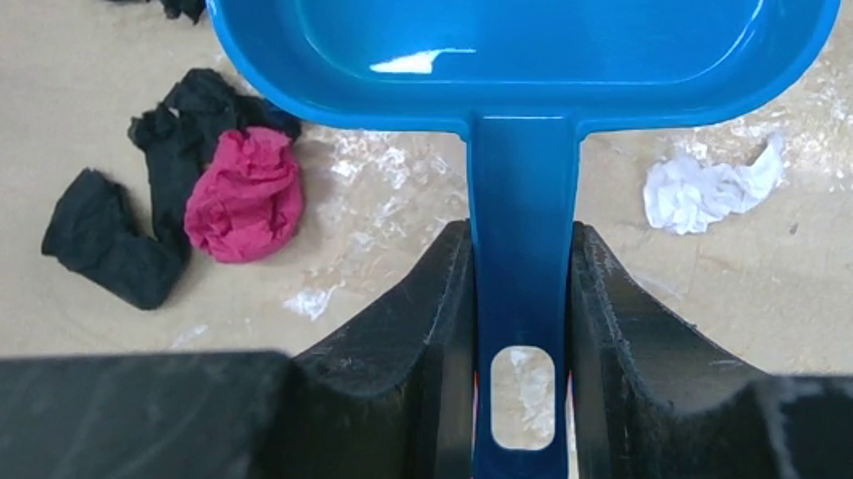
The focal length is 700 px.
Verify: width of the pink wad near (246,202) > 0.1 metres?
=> no
